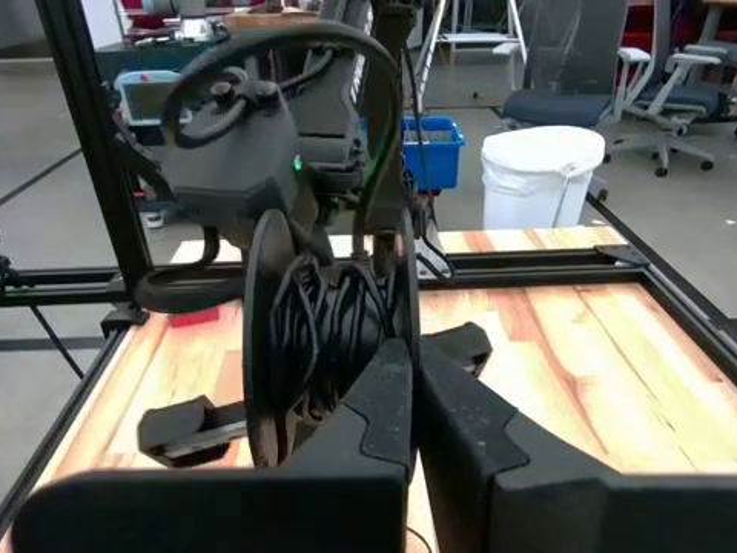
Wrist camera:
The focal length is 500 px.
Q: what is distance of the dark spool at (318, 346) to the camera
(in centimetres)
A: around 11.8 centimetres
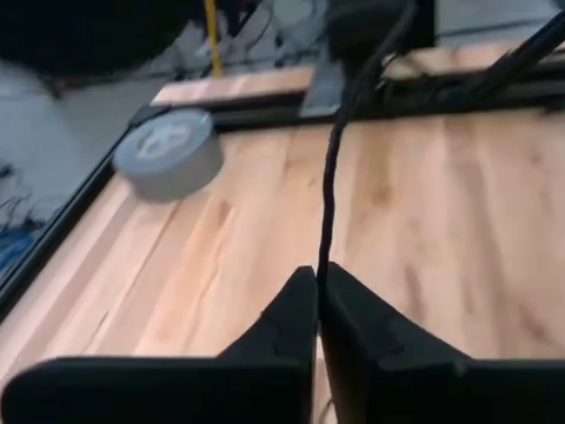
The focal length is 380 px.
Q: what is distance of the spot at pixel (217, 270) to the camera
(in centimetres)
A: around 38.7 centimetres
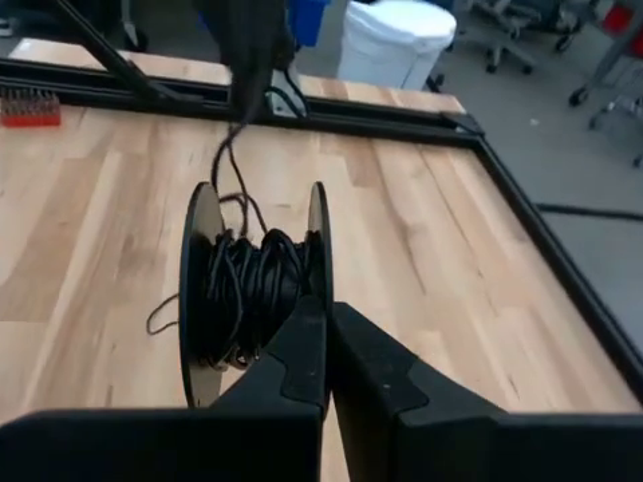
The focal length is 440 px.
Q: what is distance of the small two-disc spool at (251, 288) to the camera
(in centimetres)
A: around 12.2 centimetres
